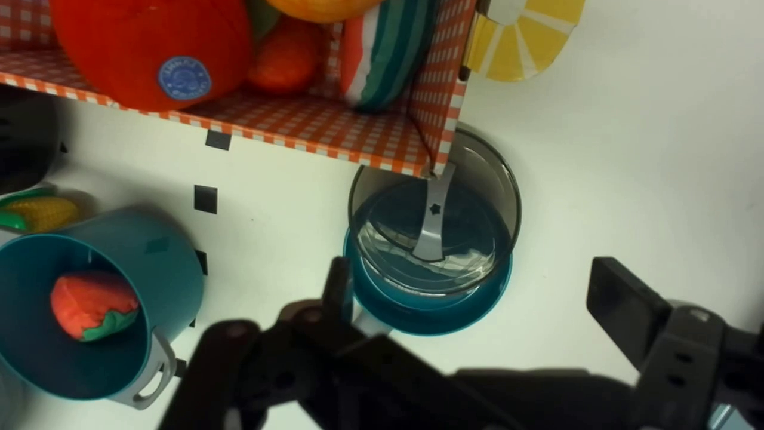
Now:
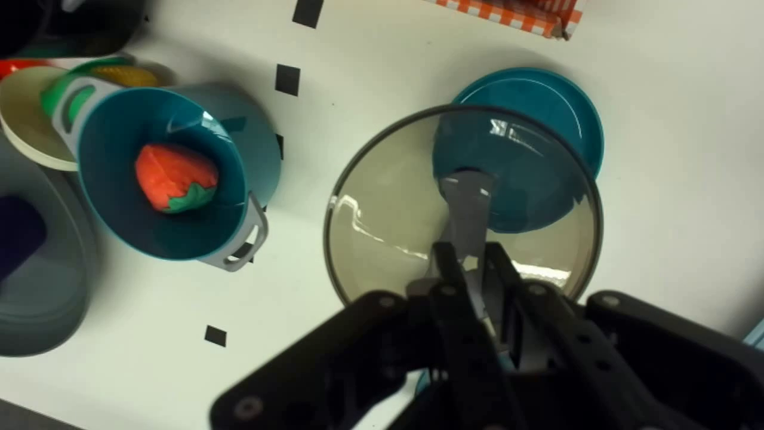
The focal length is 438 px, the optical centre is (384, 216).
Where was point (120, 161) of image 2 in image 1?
[35, 294]
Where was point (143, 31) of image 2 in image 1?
[62, 162]
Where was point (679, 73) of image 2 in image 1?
[584, 174]
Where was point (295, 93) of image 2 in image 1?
[214, 211]
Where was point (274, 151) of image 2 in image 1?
[195, 269]
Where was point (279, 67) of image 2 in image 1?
[196, 187]
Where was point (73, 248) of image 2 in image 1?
[0, 375]
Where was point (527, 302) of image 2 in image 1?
on the gripper
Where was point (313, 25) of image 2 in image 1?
[225, 147]
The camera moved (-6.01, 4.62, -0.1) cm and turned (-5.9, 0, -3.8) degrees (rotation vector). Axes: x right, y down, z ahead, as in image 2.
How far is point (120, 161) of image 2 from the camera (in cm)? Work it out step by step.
Same point in image 1: (35, 294)
Lens distortion: small
With the camera's turn undone = (35, 294) rotated by (5.9, 0, 3.8) degrees = (36, 225)
Parallax in x = 36 - 120 = -84 px
Pixels from centre = 36 - 384 = -348 px
Depth = (focal length * move right - pixels from centre * move ahead) / parallax = (438 * (-6.01) - (-348) * (-0.1)) / (-84) = (-2632.38 - 34.8) / (-84) = -2667.18 / (-84) = 31.8 cm
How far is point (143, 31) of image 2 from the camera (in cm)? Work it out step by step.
Same point in image 1: (62, 162)
Lens distortion: small
With the camera's turn undone = (62, 162) rotated by (5.9, 0, 3.8) degrees = (61, 94)
Parallax in x = 61 - 143 = -82 px
Pixels from centre = 61 - 384 = -323 px
Depth = (focal length * move right - pixels from centre * move ahead) / parallax = (438 * (-6.01) - (-323) * (-0.1)) / (-82) = (-2632.38 - 32.3) / (-82) = -2664.68 / (-82) = 32.5 cm
